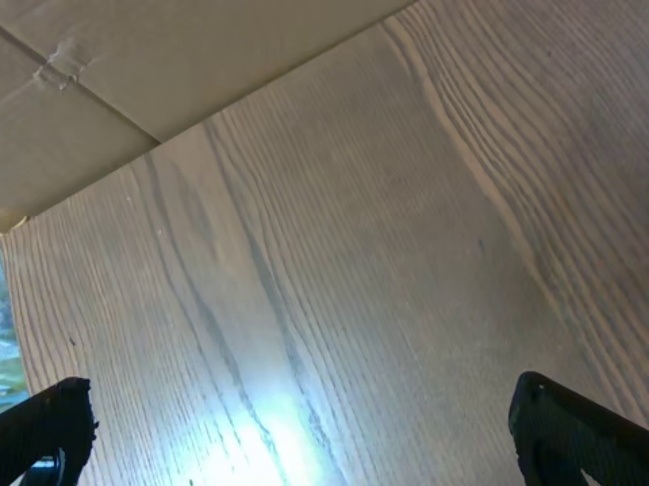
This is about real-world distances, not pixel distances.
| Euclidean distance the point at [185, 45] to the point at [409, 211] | 221 mm |
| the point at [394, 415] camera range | 329 mm |
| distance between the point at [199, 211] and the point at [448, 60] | 256 mm |
